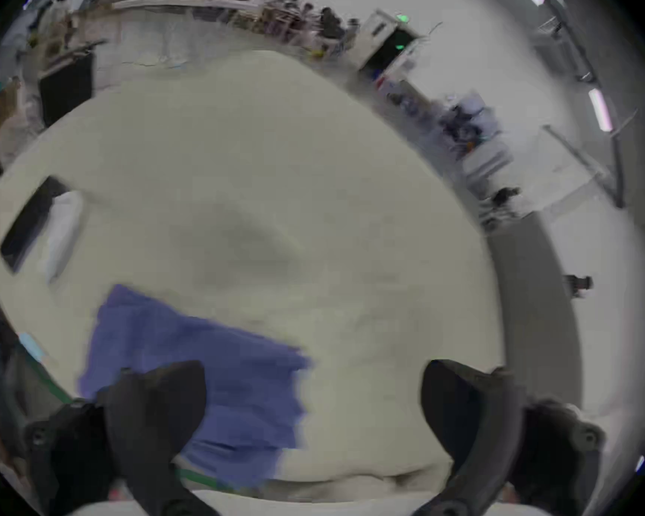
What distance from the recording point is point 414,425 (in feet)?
1.212

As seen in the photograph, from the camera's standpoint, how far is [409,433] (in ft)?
1.159

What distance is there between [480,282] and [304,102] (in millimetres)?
1171

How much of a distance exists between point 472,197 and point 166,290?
6905 millimetres

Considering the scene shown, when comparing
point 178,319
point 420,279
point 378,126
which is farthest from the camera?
point 378,126

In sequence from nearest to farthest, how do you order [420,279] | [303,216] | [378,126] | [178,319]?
[178,319] < [303,216] < [420,279] < [378,126]

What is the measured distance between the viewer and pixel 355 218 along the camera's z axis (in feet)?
1.642

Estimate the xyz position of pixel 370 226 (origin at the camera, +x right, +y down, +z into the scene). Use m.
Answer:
(0.122, -0.080, 0.525)

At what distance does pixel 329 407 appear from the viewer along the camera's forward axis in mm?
292

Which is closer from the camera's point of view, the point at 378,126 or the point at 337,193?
the point at 337,193

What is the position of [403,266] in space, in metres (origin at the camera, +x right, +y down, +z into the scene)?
(0.218, 0.023, 0.543)

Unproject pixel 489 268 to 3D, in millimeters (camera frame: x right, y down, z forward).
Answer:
(1163, 72, 1188)

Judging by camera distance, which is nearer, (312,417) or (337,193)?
(312,417)

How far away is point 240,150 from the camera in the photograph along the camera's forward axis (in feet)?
1.291

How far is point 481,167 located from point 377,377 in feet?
22.971

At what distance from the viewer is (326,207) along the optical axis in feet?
1.510

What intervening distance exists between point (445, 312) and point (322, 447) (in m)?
0.533

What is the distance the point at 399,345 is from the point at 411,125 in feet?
18.752

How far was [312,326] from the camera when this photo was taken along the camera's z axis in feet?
1.094

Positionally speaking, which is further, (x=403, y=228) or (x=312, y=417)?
(x=403, y=228)

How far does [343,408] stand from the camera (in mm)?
305

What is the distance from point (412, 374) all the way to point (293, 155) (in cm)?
59.2

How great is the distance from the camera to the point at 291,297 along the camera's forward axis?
33.2cm
